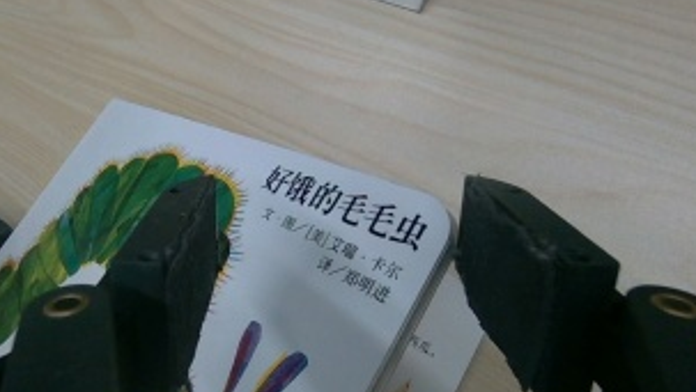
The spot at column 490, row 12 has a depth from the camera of 0.227 m.
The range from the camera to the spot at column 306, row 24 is 0.240 m.
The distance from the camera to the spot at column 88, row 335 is 0.059 m.
